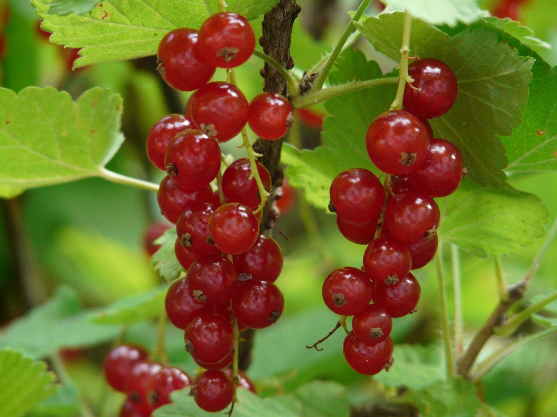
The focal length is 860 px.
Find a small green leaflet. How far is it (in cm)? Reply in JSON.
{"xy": [491, 219], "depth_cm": 15.6}
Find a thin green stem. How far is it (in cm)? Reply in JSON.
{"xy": [444, 315], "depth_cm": 16.7}
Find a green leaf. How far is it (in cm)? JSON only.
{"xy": [477, 87], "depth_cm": 13.1}
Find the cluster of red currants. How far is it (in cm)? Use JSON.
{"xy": [394, 214], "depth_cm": 12.5}
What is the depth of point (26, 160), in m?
0.168
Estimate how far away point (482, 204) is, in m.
0.154
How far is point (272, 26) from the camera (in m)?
0.137
